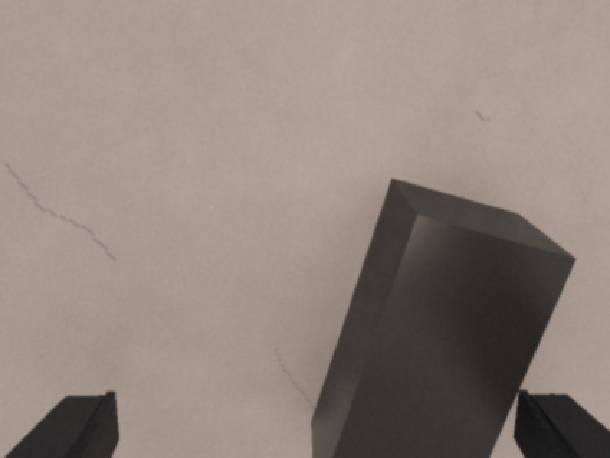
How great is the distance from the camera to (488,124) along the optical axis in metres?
0.101

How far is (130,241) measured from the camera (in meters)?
0.106

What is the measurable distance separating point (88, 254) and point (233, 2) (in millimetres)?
49

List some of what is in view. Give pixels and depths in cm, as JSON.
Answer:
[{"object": "block", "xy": [432, 347], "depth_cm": 8.8}]

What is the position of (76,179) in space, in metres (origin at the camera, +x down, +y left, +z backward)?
(-0.008, 0.038, -0.103)

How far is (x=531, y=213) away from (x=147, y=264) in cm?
6.7

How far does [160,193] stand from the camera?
0.104m

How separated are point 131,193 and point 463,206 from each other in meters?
0.055

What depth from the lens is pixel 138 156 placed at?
0.333 feet

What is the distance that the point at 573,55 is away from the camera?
98 mm

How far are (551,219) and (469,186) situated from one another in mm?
16

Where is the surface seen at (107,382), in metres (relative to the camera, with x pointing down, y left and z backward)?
(0.028, 0.037, -0.114)

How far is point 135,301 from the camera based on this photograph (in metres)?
0.109

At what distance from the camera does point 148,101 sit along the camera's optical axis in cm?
9.9

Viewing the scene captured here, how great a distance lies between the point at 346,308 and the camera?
11.0 cm
